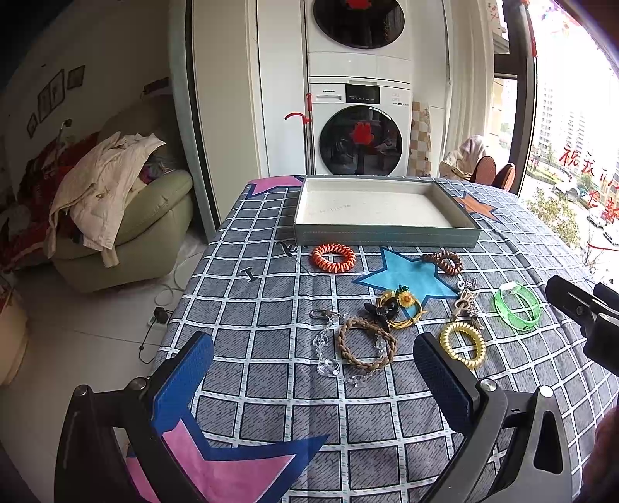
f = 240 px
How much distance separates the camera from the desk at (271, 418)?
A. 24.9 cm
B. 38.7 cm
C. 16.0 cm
C.
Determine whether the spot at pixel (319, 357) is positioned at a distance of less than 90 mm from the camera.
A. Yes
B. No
B.
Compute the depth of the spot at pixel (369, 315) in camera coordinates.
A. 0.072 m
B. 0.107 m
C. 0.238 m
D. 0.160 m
C.
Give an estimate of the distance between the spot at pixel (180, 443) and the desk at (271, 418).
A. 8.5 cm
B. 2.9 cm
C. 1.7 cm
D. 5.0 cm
A.
